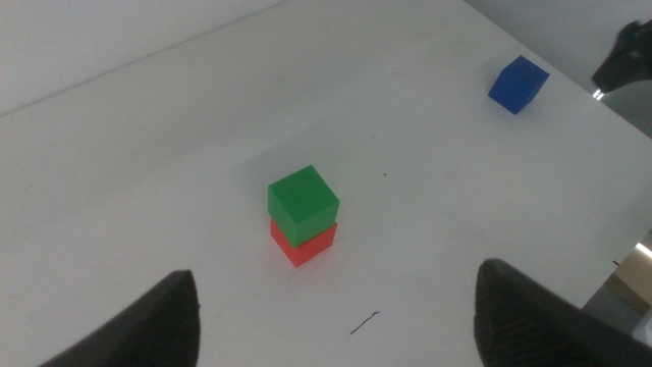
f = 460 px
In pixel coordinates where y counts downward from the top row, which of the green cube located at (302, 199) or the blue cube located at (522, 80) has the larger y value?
the green cube
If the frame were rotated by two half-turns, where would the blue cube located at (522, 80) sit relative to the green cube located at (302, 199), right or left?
right
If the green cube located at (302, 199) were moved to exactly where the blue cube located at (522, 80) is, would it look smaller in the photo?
yes
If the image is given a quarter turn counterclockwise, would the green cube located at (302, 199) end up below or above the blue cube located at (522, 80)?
below
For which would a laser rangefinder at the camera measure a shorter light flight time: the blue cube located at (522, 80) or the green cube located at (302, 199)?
the green cube
